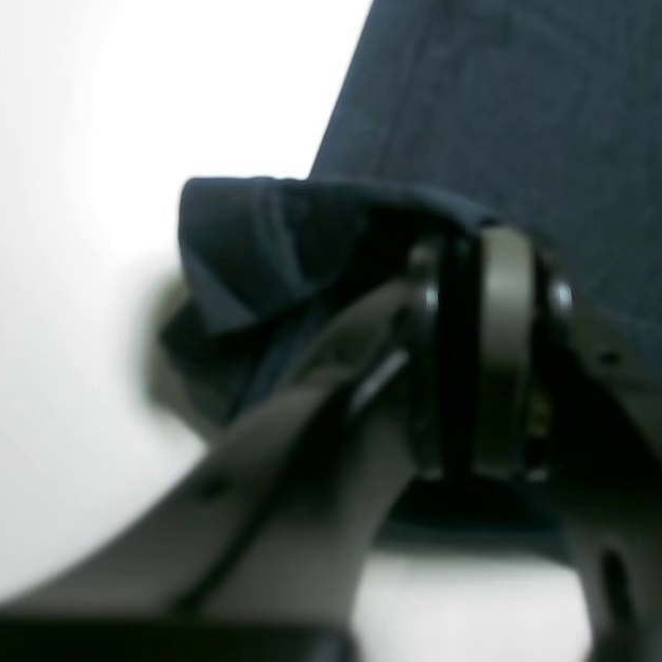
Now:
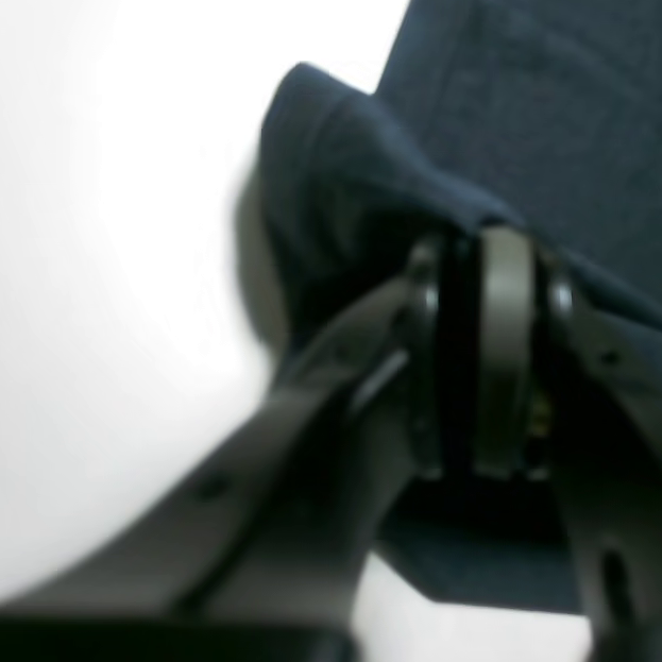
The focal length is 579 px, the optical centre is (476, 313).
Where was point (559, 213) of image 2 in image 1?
[532, 184]
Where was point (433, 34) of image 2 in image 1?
[404, 10]
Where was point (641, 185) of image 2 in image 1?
[612, 158]
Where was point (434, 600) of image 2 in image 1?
[416, 560]
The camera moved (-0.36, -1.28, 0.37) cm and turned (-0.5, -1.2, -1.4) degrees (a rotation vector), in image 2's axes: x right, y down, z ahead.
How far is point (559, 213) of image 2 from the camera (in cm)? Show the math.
In image 1: (532, 184)
Lens distortion: small
Without the rotation = (532, 184) rotated by (0.5, 1.2, 1.4) degrees = (548, 180)
Disparity in y = 180 - 213 = -33 px
Pixels from centre = 180 - 313 = -133 px
Depth = (focal length * move down - pixels from centre * move ahead) / disparity = (579 * (-1.28) - (-133) * 0.37) / (-33) = (-741.12 - (-49.21)) / (-33) = -691.91 / (-33) = 21.0 cm
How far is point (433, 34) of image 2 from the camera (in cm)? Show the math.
In image 1: (404, 10)
Lens distortion: small
Without the rotation = (404, 10) rotated by (0.5, 1.2, 1.4) degrees = (423, 3)
Disparity in y = 3 - 34 = -31 px
Pixels from centre = 3 - 313 = -310 px
Depth = (focal length * move down - pixels from centre * move ahead) / disparity = (579 * (-1.28) - (-310) * 0.37) / (-31) = (-741.12 - (-114.7)) / (-31) = -626.42 / (-31) = 20.2 cm
